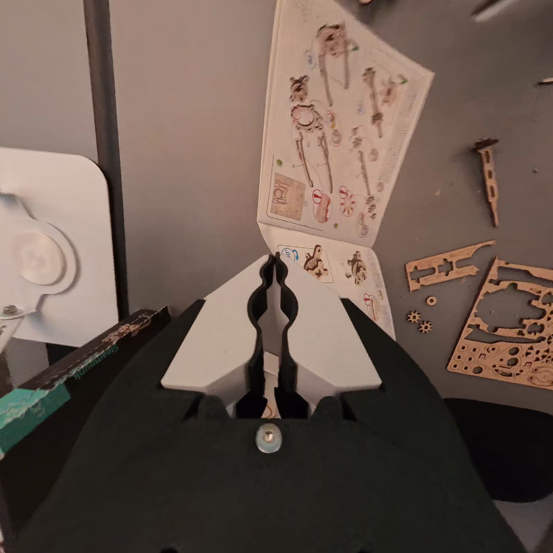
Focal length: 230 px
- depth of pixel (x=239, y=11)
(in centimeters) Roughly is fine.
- Somewhere near 20 centimeters.
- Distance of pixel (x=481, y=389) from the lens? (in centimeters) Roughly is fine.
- Somewhere near 27 centimeters.
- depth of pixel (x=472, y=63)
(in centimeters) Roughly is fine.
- Depth: 19 centimeters.
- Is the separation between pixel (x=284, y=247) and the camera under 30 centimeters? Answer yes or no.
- yes
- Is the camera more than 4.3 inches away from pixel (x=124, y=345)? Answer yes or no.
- yes
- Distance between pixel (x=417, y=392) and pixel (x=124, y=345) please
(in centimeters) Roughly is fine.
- Around 22 centimeters, point to point.
